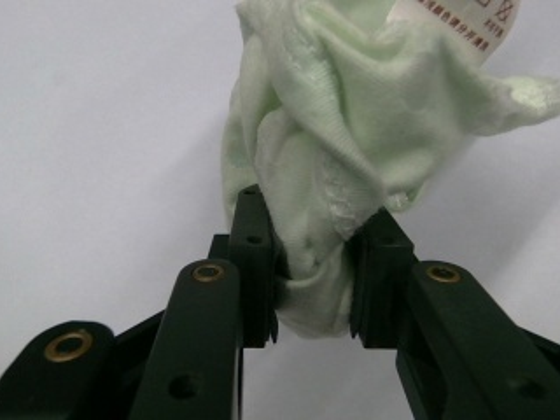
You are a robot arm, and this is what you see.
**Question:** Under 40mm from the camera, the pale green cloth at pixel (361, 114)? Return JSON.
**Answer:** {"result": false}

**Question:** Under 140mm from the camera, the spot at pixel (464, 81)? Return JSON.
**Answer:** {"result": true}

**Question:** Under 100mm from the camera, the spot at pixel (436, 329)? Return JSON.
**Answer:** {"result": true}

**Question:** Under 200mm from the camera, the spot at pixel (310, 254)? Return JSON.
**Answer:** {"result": true}

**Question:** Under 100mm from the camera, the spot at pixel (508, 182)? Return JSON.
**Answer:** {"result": false}

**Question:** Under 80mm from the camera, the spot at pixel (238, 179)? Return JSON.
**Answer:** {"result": false}

